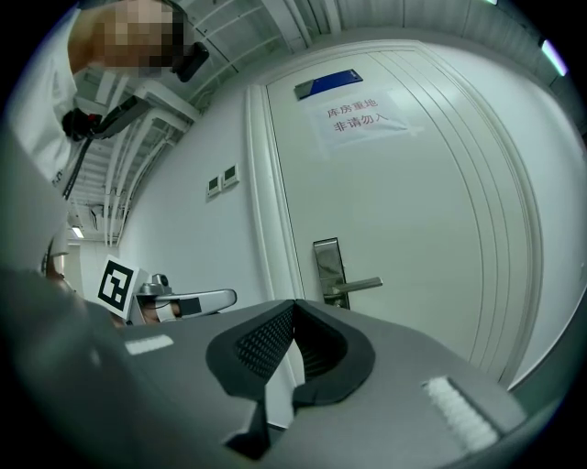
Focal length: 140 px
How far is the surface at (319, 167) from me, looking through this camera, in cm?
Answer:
40.4
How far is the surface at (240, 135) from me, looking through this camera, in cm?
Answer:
53.9
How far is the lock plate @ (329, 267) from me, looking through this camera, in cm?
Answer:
37.1
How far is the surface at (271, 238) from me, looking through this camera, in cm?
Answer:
43.4
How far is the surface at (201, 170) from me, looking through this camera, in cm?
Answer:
64.1
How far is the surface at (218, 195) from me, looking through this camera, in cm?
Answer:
56.3
